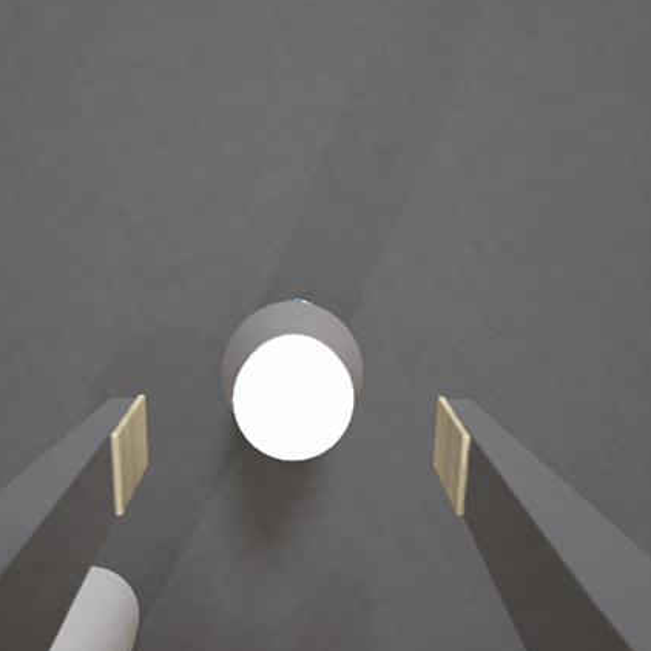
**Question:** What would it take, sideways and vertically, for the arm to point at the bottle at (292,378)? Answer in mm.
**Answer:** 0 millimeters to the right and 6 millimeters up

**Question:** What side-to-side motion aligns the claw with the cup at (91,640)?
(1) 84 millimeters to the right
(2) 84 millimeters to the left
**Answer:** (2) 84 millimeters to the left

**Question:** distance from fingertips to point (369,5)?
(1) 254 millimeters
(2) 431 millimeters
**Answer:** (1) 254 millimeters

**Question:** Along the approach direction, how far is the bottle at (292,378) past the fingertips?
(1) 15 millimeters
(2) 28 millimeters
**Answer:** (1) 15 millimeters

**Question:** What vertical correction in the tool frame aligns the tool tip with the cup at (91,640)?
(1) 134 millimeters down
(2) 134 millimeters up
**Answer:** (1) 134 millimeters down

